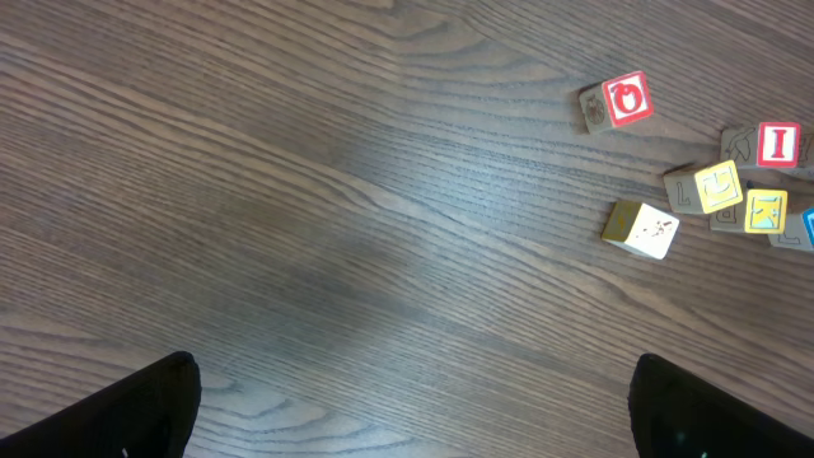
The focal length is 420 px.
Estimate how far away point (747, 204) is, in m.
0.279
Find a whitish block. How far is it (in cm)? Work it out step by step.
Location: (640, 228)
Opposite edges: (630, 252), (650, 206)
Apparent size = √((650 - 630)² + (252 - 206)²) = 50 px
True size ≈ 3.3 cm
Depth = focal length · true size / apparent size = 420 · 3.3 / 50 = 27.7 cm
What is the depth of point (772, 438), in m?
0.060
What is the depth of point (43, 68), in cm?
25.9
